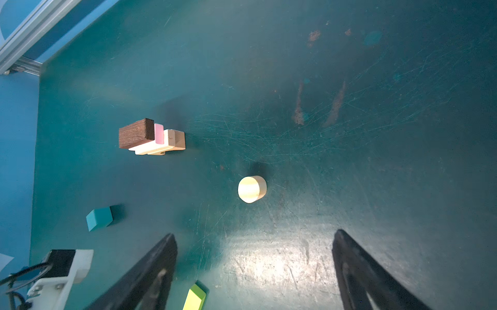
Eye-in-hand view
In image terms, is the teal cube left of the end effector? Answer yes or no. yes
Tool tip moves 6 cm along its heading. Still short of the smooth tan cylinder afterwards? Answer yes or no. yes
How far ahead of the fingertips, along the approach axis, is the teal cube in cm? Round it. 18 cm
